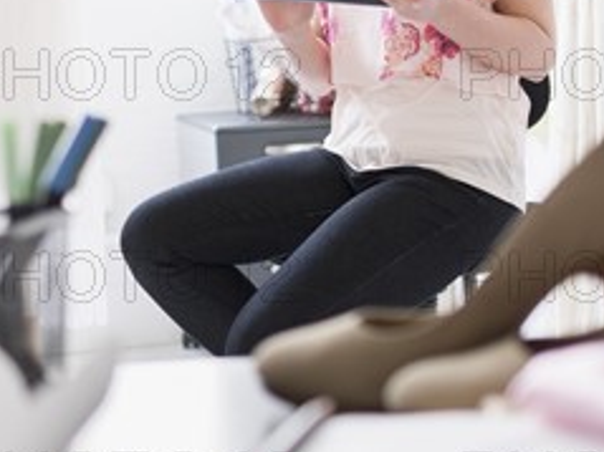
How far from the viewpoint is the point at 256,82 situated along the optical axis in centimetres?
425

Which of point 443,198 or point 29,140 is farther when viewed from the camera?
point 443,198

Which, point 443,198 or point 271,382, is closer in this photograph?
point 271,382

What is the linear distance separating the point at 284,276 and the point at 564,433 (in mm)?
1233

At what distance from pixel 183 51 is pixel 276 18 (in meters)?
2.45

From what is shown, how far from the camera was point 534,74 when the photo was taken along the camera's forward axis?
2037 millimetres

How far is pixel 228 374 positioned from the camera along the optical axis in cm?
87

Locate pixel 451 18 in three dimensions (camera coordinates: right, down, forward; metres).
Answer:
(0.18, -0.25, 1.92)

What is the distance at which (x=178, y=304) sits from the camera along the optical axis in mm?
2051

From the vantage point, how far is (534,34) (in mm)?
1987

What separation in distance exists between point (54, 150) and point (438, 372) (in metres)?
0.20

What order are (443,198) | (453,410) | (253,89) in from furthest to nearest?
(253,89) > (443,198) > (453,410)

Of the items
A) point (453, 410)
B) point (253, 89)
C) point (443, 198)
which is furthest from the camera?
point (253, 89)

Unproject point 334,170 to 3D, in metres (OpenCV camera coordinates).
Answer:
(0.04, -0.07, 2.02)

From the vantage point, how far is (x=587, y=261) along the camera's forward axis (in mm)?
761

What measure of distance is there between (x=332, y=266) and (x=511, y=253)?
1.08 m

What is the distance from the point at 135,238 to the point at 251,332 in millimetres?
275

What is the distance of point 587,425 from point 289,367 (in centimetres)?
21

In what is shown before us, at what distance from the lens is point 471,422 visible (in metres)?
0.65

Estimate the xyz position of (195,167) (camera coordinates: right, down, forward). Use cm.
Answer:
(-28, -15, 418)

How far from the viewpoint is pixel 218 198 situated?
2014 millimetres

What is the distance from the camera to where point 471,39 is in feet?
6.40

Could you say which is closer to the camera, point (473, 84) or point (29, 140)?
point (29, 140)
